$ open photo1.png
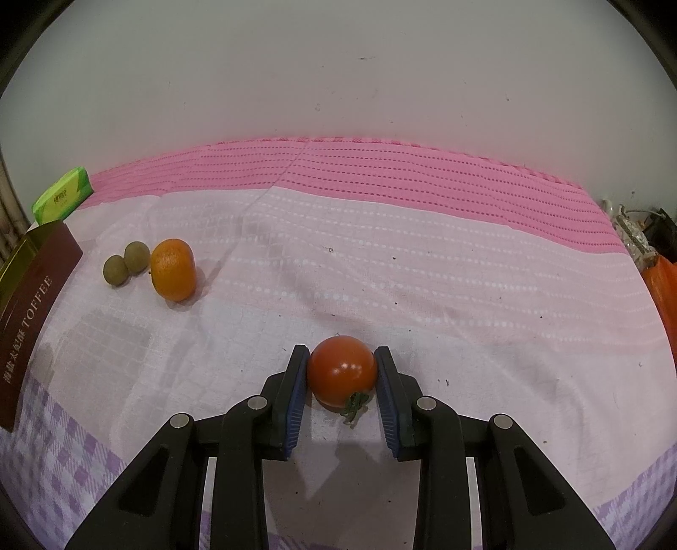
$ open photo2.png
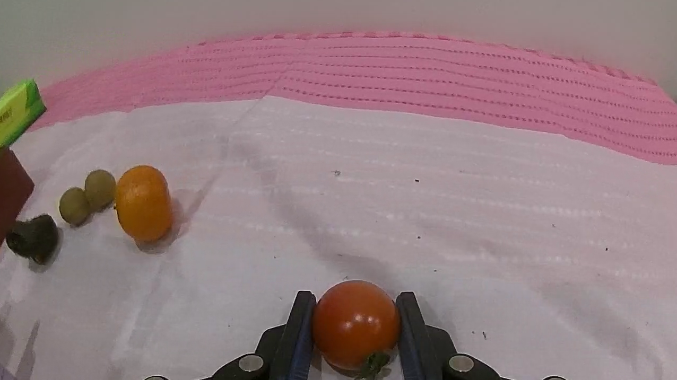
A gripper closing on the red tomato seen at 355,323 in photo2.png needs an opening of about 1.2 inches.
